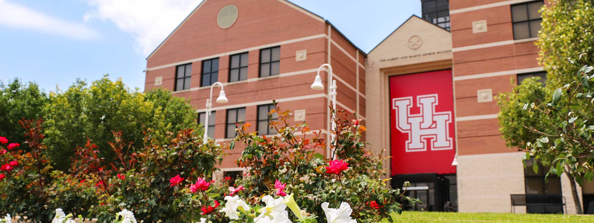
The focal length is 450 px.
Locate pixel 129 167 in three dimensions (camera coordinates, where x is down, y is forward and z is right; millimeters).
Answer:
(1159, 9188, -3439)

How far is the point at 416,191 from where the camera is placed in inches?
987

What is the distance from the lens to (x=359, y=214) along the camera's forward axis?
19.0 feet

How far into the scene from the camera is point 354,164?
252 inches

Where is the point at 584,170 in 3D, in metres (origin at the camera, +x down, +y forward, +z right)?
(0.57, 4.30, 2.77)

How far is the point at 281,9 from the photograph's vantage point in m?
25.9

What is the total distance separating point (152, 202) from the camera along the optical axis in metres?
7.54

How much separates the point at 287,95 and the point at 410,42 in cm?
836

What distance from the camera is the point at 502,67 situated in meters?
21.3

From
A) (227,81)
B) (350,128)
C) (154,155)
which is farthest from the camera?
(227,81)

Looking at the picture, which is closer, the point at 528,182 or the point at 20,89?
the point at 528,182

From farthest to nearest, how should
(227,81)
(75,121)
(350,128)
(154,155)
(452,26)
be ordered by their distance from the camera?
(227,81) > (452,26) > (75,121) > (154,155) > (350,128)

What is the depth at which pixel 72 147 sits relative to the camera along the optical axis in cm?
1934

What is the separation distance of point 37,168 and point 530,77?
2006 cm

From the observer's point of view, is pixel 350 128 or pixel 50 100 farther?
pixel 50 100

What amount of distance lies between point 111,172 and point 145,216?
2227 millimetres

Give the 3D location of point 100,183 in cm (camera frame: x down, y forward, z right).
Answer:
(149, 921, -406)

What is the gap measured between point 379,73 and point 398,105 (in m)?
2.31

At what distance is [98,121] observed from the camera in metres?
19.4

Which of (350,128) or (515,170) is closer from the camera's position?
(350,128)

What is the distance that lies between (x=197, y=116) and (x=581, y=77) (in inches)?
925

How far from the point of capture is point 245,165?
21.4 feet

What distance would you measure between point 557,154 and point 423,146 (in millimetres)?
22144
